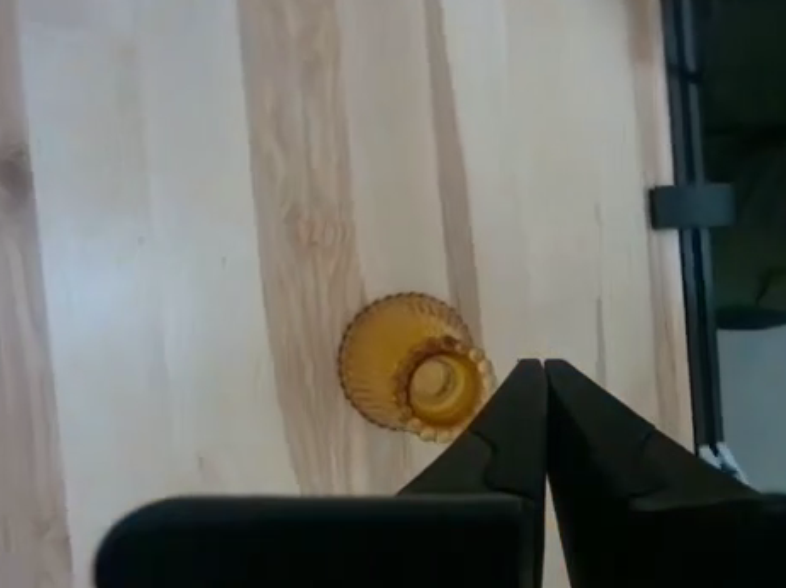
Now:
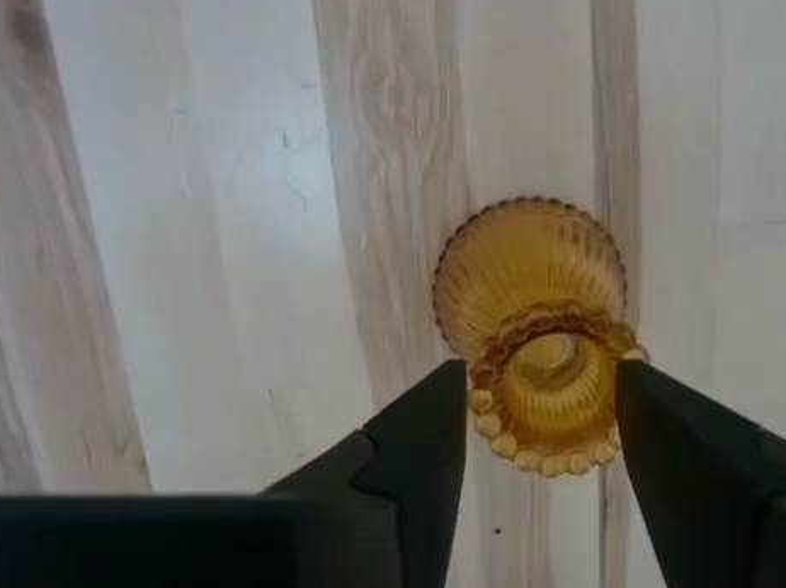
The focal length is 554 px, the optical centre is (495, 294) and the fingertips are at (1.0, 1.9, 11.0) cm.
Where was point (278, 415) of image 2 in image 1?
[206, 476]
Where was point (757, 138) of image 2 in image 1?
[548, 255]
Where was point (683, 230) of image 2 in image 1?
[507, 316]
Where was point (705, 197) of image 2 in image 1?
[519, 294]
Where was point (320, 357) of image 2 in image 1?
[245, 425]
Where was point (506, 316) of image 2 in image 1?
[398, 361]
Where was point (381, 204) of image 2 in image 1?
[298, 304]
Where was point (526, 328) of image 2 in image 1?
[411, 362]
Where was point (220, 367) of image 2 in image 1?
[154, 441]
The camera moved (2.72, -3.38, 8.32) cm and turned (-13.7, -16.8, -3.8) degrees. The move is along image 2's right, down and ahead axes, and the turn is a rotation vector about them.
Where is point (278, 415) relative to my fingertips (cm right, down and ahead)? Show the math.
Same point in image 1: (206, 476)
Lens distortion: small
With the camera's turn undone = (206, 476) rotated by (13.7, 16.8, 3.8) degrees = (392, 315)
Shift in x = 392 - 278 = 114 px
Pixels from centre = 392 - 495 = -103 px
Depth = (focal length * move right - pixels from centre * move ahead) / shift = (554 * 2.72 - (-103) * 8.32) / 114 = (1506.88 - (-856.96)) / 114 = 2363.84 / 114 = 20.7 cm
Right of the camera = (x - centre x) * depth / focal length = (278 - 495) * 20.7 / 554 = -8.1 cm
Down from the camera = (y - centre y) * depth / focal length = (415 - 294) * 20.7 / 554 = 4.5 cm
From the fingertips = (right, down, depth) - fingertips = (-8.1, 4.5, 20.7) - (1.0, 1.9, 11.0) = (-9.1, 2.6, 9.7) cm
If I closed now, would that point be between the fingertips? no
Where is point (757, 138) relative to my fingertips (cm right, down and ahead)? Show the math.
Same point in image 1: (548, 255)
Lens distortion: small, but the point shifts too little to triangulate reliably
Depth ~ 19.4 cm
Right of the camera = (x - centre x) * depth / focal length = (757 - 495) * 19.4 / 554 = 9.2 cm
Down from the camera = (y - centre y) * depth / focal length = (138 - 294) * 19.4 / 554 = -5.5 cm
From the fingertips = (right, down, depth) - fingertips = (9.2, -5.5, 19.4) - (1.0, 1.9, 11.0) = (8.2, -7.4, 8.4) cm
If I closed now, would that point be between the fingertips? no
